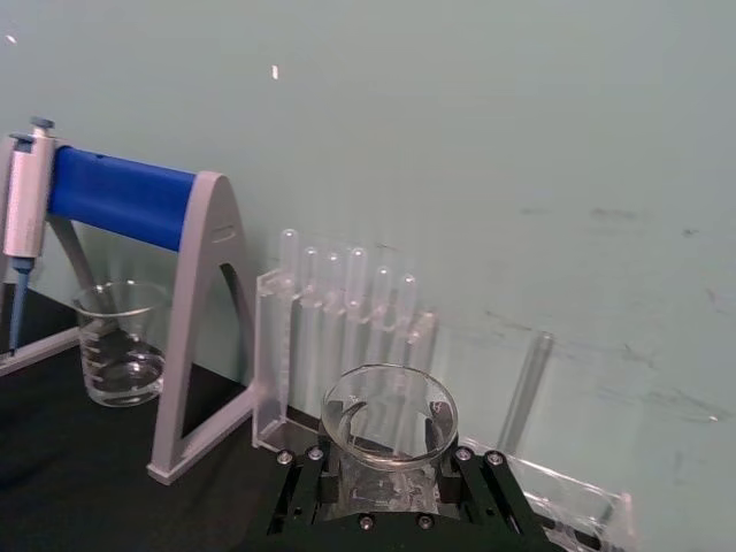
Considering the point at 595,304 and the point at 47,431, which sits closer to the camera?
the point at 595,304

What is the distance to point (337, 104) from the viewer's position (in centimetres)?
39.9

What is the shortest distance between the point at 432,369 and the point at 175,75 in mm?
405

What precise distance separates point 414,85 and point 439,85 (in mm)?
21

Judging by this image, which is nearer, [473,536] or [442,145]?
[473,536]

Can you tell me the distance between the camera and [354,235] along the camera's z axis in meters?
0.43

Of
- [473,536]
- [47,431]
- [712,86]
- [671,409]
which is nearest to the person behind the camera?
[473,536]

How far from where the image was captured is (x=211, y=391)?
1.782ft

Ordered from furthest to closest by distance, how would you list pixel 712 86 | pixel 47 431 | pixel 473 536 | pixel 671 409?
pixel 47 431
pixel 671 409
pixel 712 86
pixel 473 536

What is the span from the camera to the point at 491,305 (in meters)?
0.39

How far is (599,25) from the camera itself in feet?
0.97

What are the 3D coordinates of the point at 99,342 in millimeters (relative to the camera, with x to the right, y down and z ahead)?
(-275, 68, 465)

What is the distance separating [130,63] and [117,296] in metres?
0.26

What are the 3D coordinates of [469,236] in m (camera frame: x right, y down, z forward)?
(0.087, -0.033, 0.377)

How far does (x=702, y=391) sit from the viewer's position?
0.33 metres

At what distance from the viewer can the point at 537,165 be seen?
1.107 ft

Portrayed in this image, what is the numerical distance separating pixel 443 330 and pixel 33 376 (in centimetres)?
47.9

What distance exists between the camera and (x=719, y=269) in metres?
0.30

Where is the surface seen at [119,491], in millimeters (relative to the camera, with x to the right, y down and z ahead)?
(-217, 190, 395)

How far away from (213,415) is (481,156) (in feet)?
1.22

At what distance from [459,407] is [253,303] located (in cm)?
22.8

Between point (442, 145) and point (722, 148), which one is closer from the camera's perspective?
point (722, 148)

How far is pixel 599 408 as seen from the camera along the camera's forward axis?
1.208 ft
